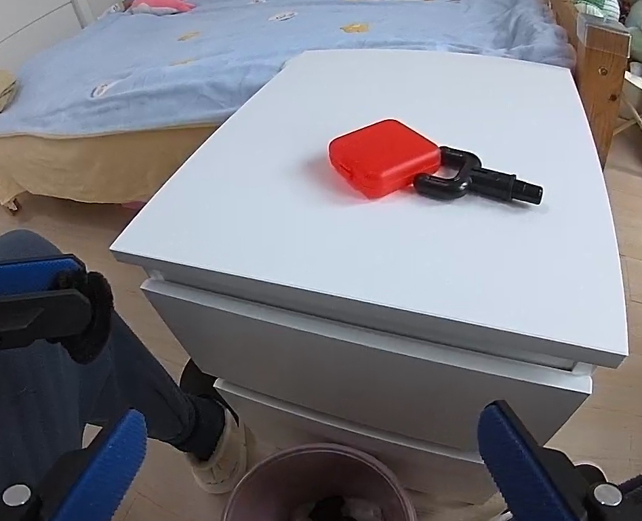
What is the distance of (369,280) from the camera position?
227mm

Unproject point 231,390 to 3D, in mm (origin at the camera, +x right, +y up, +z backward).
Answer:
(-98, -142, -436)

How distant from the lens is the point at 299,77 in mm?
451

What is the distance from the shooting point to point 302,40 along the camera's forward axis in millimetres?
790

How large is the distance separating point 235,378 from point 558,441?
0.53 meters

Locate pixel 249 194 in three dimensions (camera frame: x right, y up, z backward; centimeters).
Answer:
(-5.2, 4.9, -30.2)

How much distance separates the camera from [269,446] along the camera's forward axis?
2.101 feet

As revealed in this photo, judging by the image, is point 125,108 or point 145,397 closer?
point 145,397

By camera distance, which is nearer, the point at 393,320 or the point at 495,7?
the point at 393,320

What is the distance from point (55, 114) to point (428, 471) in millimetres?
1107

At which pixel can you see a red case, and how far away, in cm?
[378,156], 27.1 cm

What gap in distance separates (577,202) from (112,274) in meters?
1.06

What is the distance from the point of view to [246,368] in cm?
36.9

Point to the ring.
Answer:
(95, 321)

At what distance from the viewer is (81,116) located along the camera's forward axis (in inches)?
32.12

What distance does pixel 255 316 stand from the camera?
0.922 ft

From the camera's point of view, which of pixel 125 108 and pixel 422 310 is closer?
pixel 422 310

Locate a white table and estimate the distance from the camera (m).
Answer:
(378, 274), 0.228 m

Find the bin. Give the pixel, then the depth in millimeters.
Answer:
(235, 504), 395 millimeters

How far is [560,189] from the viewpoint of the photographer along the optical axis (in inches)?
9.97

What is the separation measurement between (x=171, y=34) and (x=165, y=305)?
1202 mm
